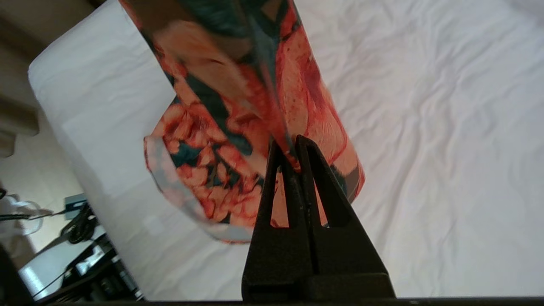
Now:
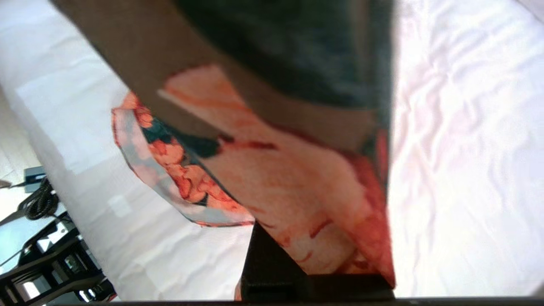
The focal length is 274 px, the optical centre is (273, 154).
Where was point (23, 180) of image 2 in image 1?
[63, 208]
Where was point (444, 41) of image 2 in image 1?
[450, 51]
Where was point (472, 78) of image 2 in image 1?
[481, 85]
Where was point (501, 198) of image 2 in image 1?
[525, 201]
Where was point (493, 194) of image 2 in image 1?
[515, 197]
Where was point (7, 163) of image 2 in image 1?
[49, 193]
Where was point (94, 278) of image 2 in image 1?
[128, 299]
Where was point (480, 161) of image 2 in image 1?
[497, 165]
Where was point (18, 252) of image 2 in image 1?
[61, 275]
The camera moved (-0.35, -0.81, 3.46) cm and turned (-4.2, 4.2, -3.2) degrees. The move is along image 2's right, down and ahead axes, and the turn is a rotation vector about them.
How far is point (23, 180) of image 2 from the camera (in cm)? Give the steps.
Same point in image 1: (63, 208)
Lens distortion: small
With the camera's turn undone = (63, 208) rotated by (4.2, -4.2, 3.2) degrees = (29, 177)
Shift in x = 29 - 23 = 6 px, too small to triangulate
Depth ~ 115.0 cm
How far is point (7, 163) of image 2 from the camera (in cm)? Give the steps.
Same point in image 1: (49, 193)
Lens distortion: small
With the camera's turn undone = (49, 193) rotated by (4.2, -4.2, 3.2) degrees = (13, 161)
Shift in x = 13 - 7 = 6 px, too small to triangulate
Depth ~ 116.9 cm
